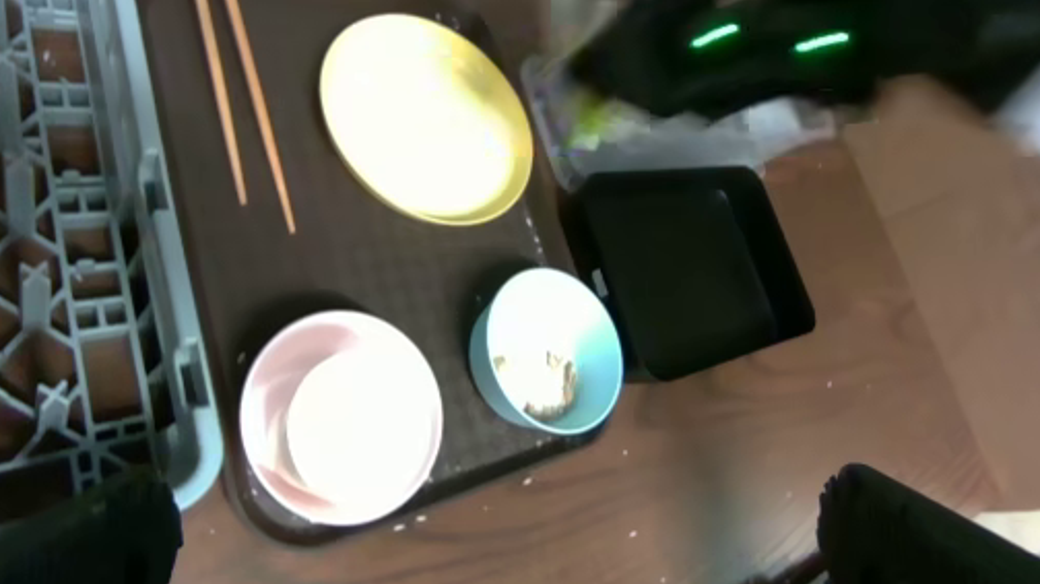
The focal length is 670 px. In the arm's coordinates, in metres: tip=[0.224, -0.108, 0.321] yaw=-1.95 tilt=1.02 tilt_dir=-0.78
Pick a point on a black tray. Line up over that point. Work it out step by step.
Black tray: pixel (376, 263)
Spot straight below the gripper: (148, 556)
Gap right in the image ≈ 0.109 m
Gap up in the image ≈ 0.195 m
Image right, in the arm's axes = (cos(yaw), sin(yaw)) = (cos(-1.95), sin(-1.95)) = (-0.370, -0.929)
Image up, in the arm's axes = (-sin(yaw), cos(yaw)) = (0.929, -0.370)
Move = gap right × image right + gap up × image up = 0.109 × (-0.370, -0.929) + 0.195 × (0.929, -0.370) = (0.141, -0.173) m
Target = tip + move = (0.224, -0.108) + (0.141, -0.173) = (0.365, -0.281) m
Length of the move = √(0.141² + (-0.173)²) = 0.223 m
Lined up before the move (within 0.02 m)? 0.223 ≥ 0.02, so no
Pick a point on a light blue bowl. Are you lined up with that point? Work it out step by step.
Light blue bowl: pixel (547, 312)
Spot straight below the gripper: (148, 556)
Gap right in the image ≈ 0.245 m
Gap up in the image ≈ 0.180 m
Image right, in the arm's axes = (cos(yaw), sin(yaw)) = (cos(-1.95), sin(-1.95)) = (-0.370, -0.929)
Image up, in the arm's axes = (-sin(yaw), cos(yaw)) = (0.929, -0.370)
Move = gap right × image right + gap up × image up = 0.245 × (-0.370, -0.929) + 0.180 × (0.929, -0.370) = (0.077, -0.294) m
Target = tip + move = (0.224, -0.108) + (0.077, -0.294) = (0.301, -0.402) m
Length of the move = √(0.077² + (-0.294)²) = 0.304 m
Lined up (within 0.02 m)? 0.304 ≥ 0.02, so no
